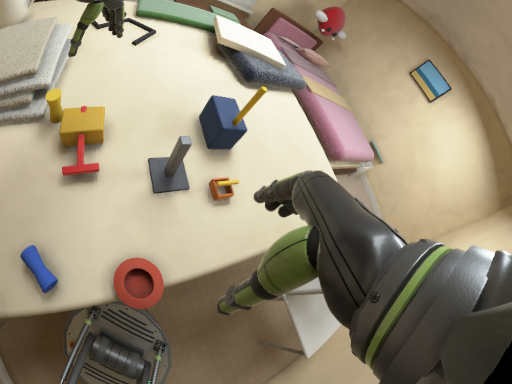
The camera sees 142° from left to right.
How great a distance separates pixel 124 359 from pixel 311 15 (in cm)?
510.4

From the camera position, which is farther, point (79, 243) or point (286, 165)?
point (286, 165)

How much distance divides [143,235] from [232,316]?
3.317 ft

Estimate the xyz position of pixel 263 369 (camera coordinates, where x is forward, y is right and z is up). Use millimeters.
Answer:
(1086, 54, -1267)

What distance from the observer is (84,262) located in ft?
1.099

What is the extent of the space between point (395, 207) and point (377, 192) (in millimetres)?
409

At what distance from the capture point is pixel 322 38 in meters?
3.290

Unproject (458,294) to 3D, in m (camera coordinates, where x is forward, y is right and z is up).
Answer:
(0.029, 0.052, -0.026)

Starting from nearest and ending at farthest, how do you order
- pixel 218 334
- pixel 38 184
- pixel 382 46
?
pixel 38 184
pixel 218 334
pixel 382 46

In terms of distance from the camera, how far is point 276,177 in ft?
2.686

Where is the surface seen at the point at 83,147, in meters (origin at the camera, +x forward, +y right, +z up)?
(0.382, -0.434, 0.112)

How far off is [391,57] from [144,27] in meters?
3.605

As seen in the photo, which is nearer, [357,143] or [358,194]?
[357,143]

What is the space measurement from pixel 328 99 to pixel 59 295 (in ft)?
9.553

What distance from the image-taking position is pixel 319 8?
2.782 meters

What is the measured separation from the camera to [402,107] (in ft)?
8.210

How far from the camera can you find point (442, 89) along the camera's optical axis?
6.190 ft

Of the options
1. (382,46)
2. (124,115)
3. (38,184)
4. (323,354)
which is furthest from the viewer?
(382,46)

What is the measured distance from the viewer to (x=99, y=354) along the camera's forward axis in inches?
17.06

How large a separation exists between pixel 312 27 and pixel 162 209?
470.4cm

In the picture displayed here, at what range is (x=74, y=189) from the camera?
0.374 meters

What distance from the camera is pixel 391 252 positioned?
65 mm

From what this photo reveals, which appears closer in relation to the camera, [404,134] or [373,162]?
[404,134]
